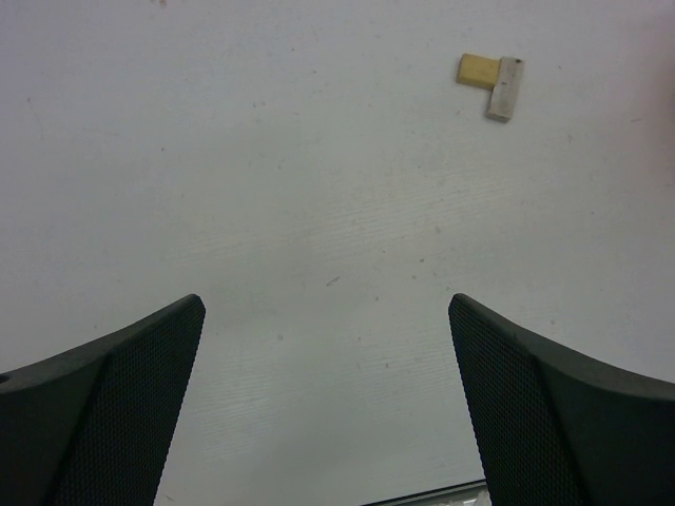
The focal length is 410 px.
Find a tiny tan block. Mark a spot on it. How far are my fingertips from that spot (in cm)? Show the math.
Where the fingertips would meet: pixel (321, 324), depth ≈ 14.8 cm
Tiny tan block: pixel (479, 71), depth ≈ 34.9 cm
Forward = object depth - fingertip depth = 34.9 - 14.8 = 20.1 cm
Right of the fingertips ≈ 12.4 cm
Down from the fingertips ≈ -18.3 cm
Distance = √(forward² + right² + down²) = √(20.1² + 12.4² + (-18.3)²) = 29.9 cm
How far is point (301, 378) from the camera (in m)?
0.34
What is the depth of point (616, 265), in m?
0.35
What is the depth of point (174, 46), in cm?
35.7
